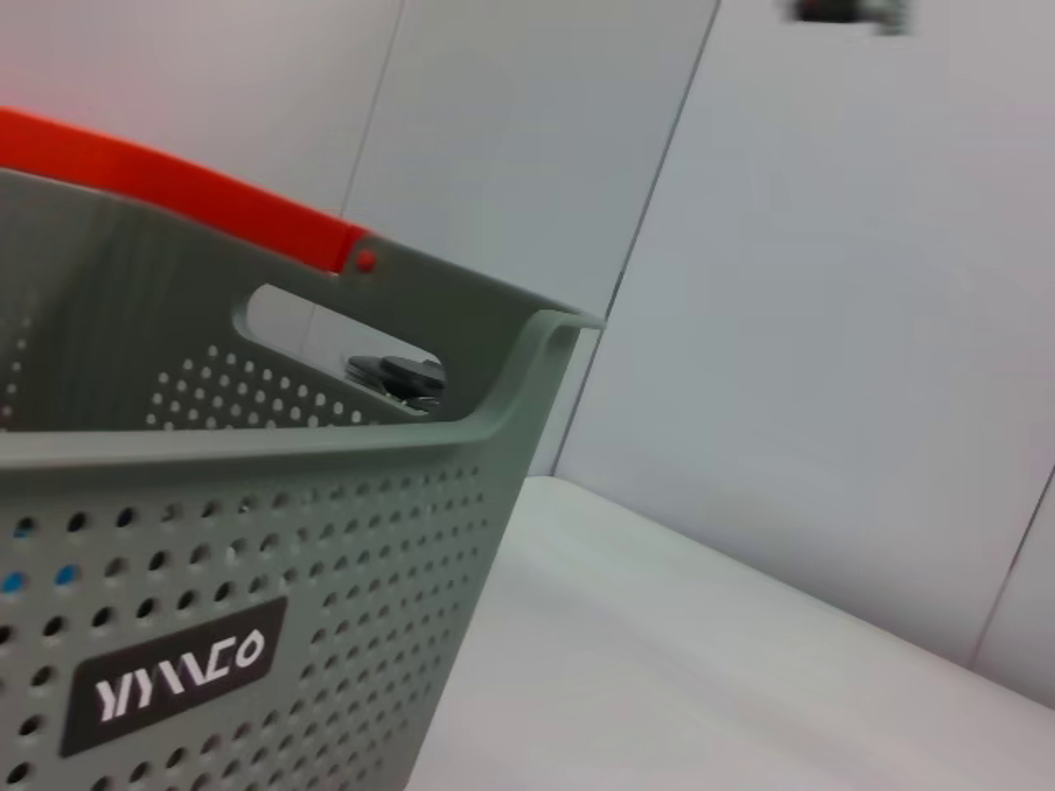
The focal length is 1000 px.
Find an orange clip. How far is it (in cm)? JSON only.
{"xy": [183, 188], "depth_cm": 44.5}
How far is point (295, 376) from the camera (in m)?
0.433
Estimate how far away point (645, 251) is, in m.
0.921
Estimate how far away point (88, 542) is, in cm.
18.3
